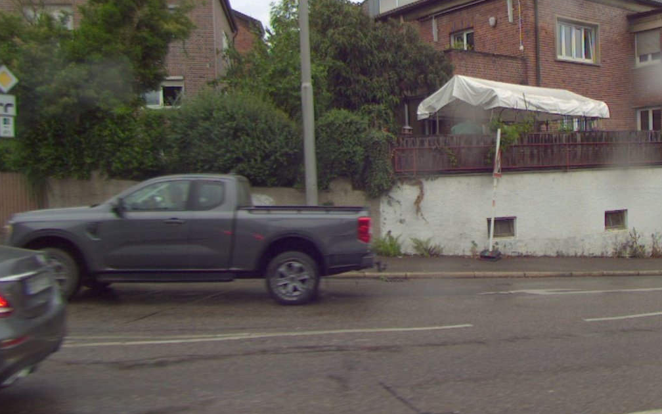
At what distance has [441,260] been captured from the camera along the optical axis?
1516 cm

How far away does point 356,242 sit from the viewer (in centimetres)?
948

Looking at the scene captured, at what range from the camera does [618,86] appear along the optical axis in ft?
77.8

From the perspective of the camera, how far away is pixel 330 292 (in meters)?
9.58

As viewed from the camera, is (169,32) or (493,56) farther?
(493,56)

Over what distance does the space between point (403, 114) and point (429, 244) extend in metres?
6.74

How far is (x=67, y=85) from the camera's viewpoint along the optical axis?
52.6 feet

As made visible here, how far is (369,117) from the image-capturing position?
18026 millimetres

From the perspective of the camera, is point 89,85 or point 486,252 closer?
point 486,252

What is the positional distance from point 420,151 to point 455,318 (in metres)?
3.98

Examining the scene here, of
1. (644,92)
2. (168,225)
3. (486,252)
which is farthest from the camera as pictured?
(644,92)

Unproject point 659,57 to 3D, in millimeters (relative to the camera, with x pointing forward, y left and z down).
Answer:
(22726, -12305, -5398)

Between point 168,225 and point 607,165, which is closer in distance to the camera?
point 168,225

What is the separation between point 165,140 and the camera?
52.1 ft

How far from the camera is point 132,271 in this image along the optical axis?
379 inches

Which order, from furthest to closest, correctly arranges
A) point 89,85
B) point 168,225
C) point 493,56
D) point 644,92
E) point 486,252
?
point 644,92, point 493,56, point 89,85, point 486,252, point 168,225

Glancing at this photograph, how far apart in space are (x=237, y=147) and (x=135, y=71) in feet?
11.2

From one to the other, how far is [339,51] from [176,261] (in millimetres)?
10518

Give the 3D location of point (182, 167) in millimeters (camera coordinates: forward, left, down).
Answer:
(16333, 3510, -937)

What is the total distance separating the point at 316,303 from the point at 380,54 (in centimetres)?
1099

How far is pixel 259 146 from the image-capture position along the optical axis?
15.4 m

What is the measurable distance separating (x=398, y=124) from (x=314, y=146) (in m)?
6.94

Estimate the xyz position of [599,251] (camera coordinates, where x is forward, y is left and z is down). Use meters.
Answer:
(16.25, -7.08, 1.13)
